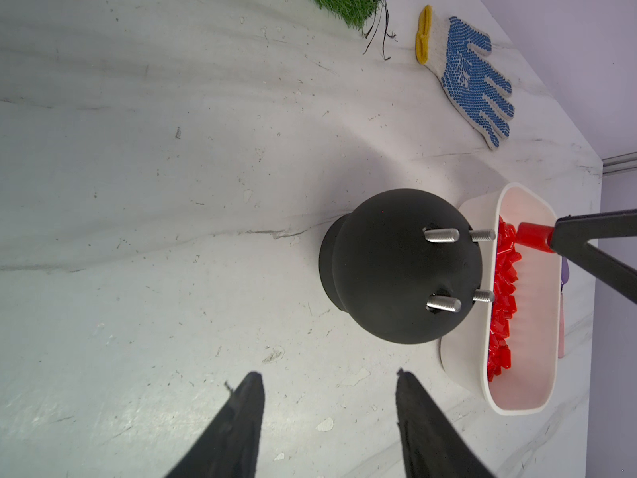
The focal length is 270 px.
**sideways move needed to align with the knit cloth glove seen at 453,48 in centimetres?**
right: 16.4

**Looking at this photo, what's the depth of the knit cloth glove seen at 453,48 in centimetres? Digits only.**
36.9

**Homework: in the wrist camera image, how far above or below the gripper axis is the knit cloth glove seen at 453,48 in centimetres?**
up: 13.6

